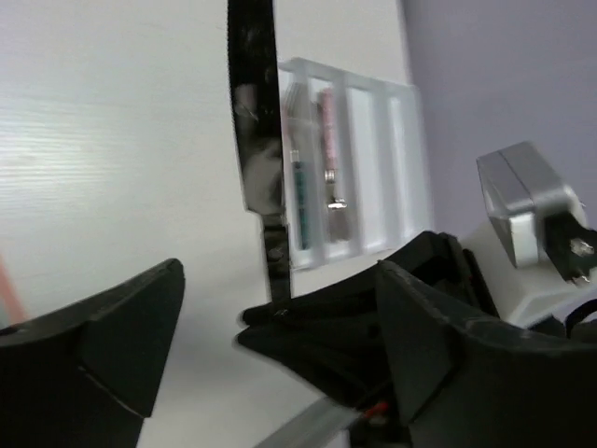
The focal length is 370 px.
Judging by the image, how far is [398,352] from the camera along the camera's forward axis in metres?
0.118

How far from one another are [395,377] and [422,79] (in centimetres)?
77.3

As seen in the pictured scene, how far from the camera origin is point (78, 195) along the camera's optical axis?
0.307 metres

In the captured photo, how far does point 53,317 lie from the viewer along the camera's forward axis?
0.285 ft

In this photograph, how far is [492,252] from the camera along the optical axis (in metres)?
0.176

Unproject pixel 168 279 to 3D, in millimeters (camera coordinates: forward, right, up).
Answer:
(132, -45, -19)

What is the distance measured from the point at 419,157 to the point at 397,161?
83mm

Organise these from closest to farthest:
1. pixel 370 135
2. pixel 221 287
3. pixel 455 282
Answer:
pixel 455 282 < pixel 221 287 < pixel 370 135

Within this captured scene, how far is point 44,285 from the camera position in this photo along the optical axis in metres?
0.288

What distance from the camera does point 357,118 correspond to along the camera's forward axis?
576 millimetres

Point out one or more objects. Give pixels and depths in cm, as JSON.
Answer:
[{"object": "teal handle", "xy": [300, 187], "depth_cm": 48.0}, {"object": "pink handle", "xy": [328, 129], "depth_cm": 51.4}]

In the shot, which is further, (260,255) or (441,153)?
(441,153)

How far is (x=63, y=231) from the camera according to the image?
29.9 centimetres

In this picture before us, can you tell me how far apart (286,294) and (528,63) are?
0.679 meters

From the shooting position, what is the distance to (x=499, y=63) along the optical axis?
0.661 m

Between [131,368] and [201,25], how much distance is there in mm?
392

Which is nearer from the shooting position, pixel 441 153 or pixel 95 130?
pixel 95 130

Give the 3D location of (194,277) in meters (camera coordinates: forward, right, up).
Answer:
(0.379, -0.100, -0.052)
